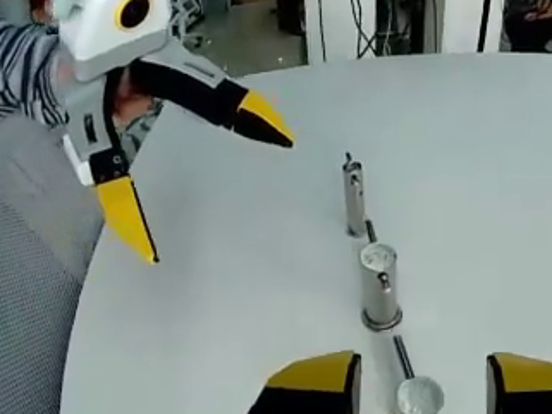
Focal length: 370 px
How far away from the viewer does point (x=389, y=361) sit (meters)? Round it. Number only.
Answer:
0.20
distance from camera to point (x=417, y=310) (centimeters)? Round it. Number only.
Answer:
22
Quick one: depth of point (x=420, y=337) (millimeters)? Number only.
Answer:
205
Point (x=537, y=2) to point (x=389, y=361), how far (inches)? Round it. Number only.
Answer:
98
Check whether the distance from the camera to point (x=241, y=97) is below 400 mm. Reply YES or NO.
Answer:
YES
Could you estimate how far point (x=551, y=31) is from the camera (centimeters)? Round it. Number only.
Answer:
162
